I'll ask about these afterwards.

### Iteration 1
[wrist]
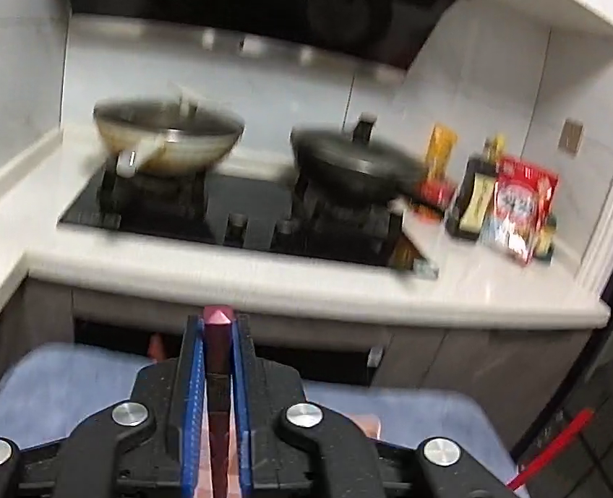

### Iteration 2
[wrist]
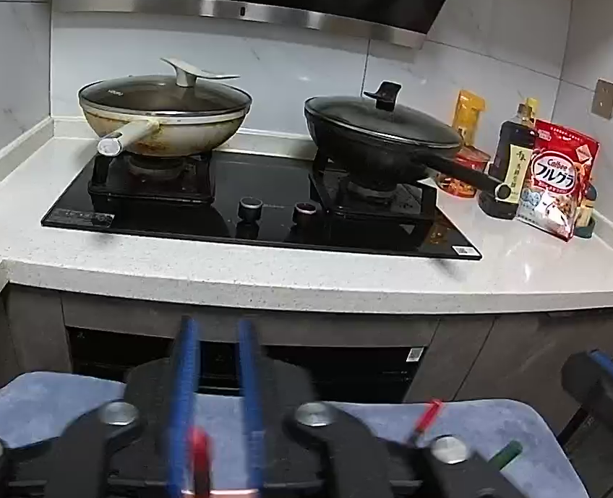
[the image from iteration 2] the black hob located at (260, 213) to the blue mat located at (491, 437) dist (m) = 0.490
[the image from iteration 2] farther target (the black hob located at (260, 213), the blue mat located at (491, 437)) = black hob
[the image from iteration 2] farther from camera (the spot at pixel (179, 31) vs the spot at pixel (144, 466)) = spot at pixel (179, 31)
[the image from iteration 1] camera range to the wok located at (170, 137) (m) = 0.766
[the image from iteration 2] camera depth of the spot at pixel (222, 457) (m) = 0.412
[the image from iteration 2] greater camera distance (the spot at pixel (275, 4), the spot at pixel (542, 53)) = spot at pixel (542, 53)
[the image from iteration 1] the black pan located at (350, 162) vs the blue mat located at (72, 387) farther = black pan
